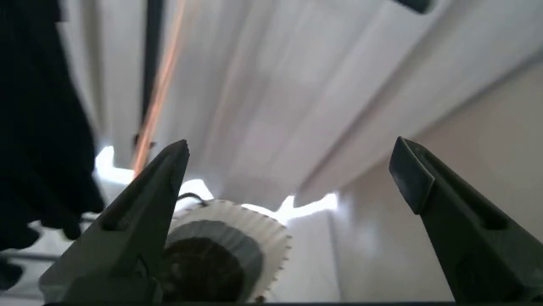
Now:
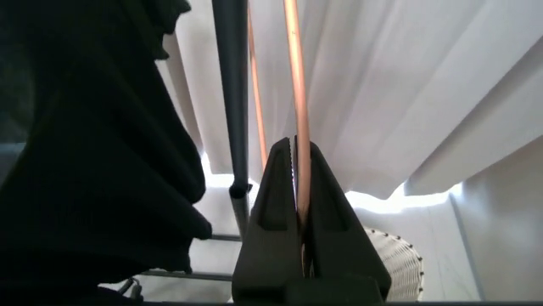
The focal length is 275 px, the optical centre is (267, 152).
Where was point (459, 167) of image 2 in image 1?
[333, 180]
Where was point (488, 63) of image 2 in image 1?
[348, 94]
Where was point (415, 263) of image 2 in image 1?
[284, 241]
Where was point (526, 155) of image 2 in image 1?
[375, 173]
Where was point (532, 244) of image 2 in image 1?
[373, 240]
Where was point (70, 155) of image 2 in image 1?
out of view
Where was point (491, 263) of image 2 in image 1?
[348, 258]
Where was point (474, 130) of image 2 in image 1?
[342, 148]
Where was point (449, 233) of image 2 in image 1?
[322, 235]
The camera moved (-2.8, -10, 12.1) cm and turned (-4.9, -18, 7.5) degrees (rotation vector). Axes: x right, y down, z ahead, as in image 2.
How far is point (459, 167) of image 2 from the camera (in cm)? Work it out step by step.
Same point in image 1: (333, 180)
Lens distortion: small
With the camera's turn undone = (333, 180) rotated by (4.9, 18, -7.5) degrees = (437, 142)
Parallax in y = 142 - 167 = -25 px
Pixels from centre = 142 - 152 = -10 px
Depth = (focal length × move down - pixels from centre × move ahead) / parallax = (275 × (-10) - (-10) × 12.1) / (-25) = (-2750 - (-121)) / (-25) = -2629 / (-25) = 105.2 cm
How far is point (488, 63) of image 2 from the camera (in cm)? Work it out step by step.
Same point in image 1: (348, 94)
Lens distortion: too large to triangulate
Depth ≈ 62.3 cm
